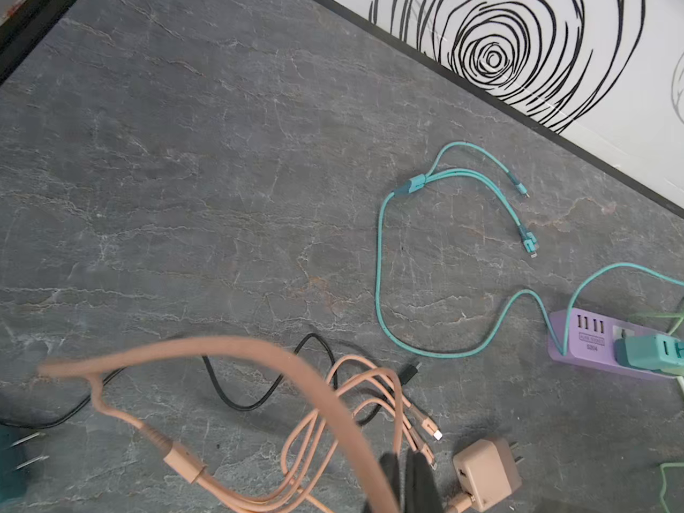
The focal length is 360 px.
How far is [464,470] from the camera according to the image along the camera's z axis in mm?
284

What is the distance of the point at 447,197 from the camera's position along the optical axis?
1.249 feet

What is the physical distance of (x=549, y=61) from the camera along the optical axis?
0.416m

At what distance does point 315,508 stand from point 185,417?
0.114m

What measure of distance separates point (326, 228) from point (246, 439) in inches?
6.76

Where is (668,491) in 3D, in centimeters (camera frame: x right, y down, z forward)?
(35.9, 24.2, 33.4)

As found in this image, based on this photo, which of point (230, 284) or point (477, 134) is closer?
point (230, 284)

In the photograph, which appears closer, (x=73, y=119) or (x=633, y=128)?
(x=73, y=119)

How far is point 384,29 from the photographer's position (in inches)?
18.11

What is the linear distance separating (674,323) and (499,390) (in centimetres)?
29.7

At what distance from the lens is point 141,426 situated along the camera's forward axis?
26.1cm

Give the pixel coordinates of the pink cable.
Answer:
(237, 347)

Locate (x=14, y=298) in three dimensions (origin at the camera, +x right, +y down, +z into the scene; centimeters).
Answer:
(-21.3, 2.6, 28.0)

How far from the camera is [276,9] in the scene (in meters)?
0.401

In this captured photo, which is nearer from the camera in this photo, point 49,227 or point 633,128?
point 49,227

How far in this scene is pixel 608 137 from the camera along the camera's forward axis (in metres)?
0.462

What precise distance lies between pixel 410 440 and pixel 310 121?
0.967 ft

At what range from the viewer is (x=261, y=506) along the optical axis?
10.26 inches
